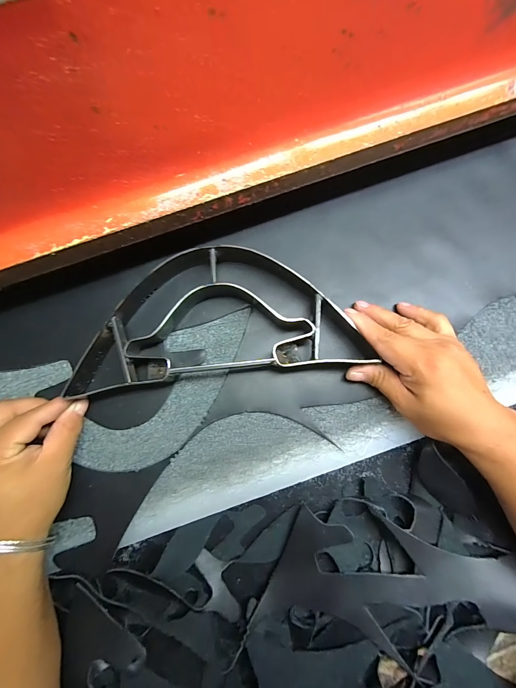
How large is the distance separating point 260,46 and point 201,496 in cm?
33.1

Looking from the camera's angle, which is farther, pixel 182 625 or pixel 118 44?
pixel 182 625

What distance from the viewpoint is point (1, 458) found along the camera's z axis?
21.9cm

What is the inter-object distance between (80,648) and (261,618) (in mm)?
158

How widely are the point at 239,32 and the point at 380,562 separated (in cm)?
41.8

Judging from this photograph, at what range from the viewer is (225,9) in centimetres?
15.3

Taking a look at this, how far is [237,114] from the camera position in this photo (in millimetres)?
204

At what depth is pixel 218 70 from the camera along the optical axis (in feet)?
0.573

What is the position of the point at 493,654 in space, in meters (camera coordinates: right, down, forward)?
(0.206, 0.271, 0.260)

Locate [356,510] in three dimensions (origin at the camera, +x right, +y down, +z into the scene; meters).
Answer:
(0.100, 0.168, 0.301)

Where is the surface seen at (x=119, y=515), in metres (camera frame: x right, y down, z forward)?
(-0.123, 0.153, 0.266)

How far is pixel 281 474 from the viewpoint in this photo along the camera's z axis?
277mm

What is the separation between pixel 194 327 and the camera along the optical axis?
0.980 ft

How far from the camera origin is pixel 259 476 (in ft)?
0.905

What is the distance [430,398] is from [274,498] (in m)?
0.180

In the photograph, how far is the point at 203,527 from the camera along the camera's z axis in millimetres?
283

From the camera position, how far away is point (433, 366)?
0.229m

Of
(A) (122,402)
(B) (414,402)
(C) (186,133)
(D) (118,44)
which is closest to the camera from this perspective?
(D) (118,44)

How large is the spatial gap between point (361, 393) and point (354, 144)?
21.9cm

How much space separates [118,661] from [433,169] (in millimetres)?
564

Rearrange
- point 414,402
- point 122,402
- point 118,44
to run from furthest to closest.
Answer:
1. point 122,402
2. point 414,402
3. point 118,44

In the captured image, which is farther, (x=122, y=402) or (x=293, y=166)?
(x=122, y=402)
